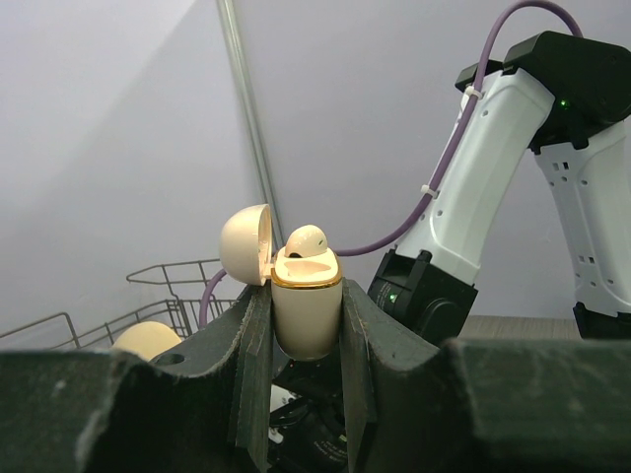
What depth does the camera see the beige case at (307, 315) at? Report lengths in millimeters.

116

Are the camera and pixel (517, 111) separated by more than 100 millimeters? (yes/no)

yes

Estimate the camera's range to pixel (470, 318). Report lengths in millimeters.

778

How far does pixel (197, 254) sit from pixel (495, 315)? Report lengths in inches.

26.2

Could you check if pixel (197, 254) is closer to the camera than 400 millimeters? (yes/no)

no

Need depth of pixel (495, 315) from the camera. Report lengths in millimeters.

802

